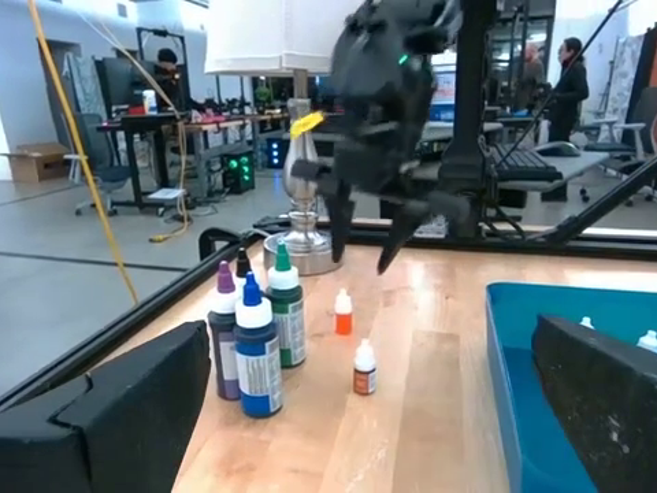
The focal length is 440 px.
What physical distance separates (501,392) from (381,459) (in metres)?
0.097

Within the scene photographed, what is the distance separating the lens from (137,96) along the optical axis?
11.960ft

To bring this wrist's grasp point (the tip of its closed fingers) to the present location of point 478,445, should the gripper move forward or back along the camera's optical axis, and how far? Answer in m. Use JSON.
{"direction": "forward", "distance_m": 0.210}

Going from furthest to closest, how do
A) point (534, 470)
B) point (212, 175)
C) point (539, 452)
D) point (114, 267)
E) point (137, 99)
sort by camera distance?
1. point (212, 175)
2. point (137, 99)
3. point (114, 267)
4. point (539, 452)
5. point (534, 470)

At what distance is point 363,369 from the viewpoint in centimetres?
37.8

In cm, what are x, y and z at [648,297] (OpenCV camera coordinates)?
(28.3, 4.5, 39.0)

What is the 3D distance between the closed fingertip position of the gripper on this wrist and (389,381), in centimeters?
30.5

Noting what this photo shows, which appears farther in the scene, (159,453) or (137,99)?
(137,99)

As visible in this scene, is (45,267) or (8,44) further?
(8,44)

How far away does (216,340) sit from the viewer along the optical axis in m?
0.355

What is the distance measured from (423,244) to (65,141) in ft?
19.186

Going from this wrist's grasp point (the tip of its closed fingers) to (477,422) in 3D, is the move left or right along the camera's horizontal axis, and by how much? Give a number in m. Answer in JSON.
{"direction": "right", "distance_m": 0.106}

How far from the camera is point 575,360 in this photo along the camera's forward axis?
89 mm

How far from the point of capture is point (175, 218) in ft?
12.299

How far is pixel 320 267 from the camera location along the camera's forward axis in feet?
2.085

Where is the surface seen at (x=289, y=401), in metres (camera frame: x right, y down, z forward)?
(-0.033, 0.131, 0.373)

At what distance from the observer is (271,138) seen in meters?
5.066

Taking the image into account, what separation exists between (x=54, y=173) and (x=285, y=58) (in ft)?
18.891

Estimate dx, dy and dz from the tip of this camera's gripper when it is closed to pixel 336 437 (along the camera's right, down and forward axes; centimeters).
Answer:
(-0.4, 12.4, 22.2)

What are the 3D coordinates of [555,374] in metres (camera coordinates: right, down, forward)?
(0.049, 0.028, 0.095)

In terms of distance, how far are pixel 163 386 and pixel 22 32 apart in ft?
21.117

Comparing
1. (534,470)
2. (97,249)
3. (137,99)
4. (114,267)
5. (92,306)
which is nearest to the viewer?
(534,470)

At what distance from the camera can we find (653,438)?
7.1 centimetres

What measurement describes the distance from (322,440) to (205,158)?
3776 mm

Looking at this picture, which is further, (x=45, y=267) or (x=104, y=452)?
(x=45, y=267)

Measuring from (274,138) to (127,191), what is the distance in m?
1.727

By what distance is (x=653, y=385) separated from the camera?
7.0 centimetres
